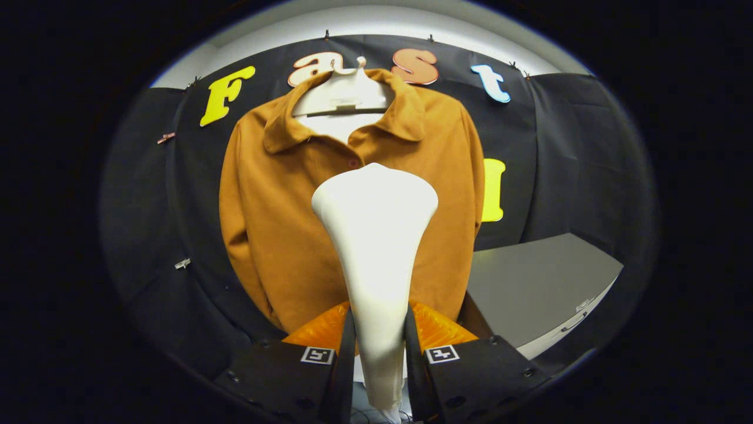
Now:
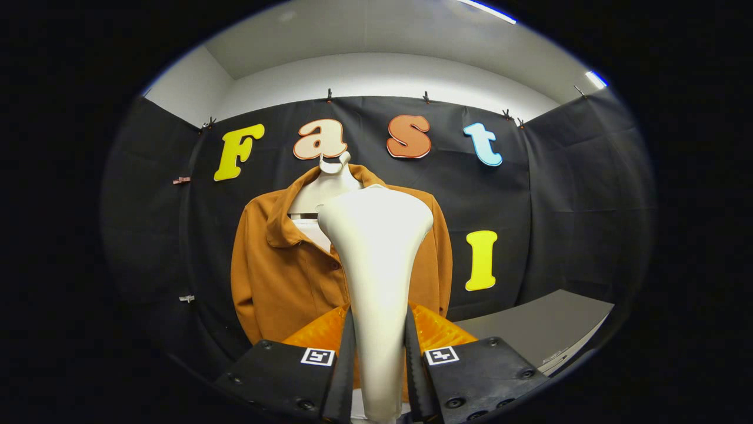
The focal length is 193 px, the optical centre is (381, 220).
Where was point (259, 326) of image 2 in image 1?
[257, 271]
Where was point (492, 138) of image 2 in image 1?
[499, 79]
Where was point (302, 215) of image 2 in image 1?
[309, 115]
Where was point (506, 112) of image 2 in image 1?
[512, 63]
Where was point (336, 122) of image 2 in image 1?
[336, 54]
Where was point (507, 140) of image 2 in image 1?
[515, 85]
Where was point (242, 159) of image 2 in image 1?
[231, 99]
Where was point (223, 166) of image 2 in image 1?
[210, 110]
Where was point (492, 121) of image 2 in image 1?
[499, 66]
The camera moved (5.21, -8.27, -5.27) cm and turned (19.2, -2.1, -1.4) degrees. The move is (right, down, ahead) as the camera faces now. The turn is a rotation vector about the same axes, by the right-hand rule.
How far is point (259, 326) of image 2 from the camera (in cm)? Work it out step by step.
Match in image 1: (257, 271)
Lens distortion: too large to triangulate
Depth ~ 27.2 cm
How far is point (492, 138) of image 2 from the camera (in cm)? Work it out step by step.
Match in image 1: (499, 79)
Lens distortion: too large to triangulate
Depth ~ 85.5 cm
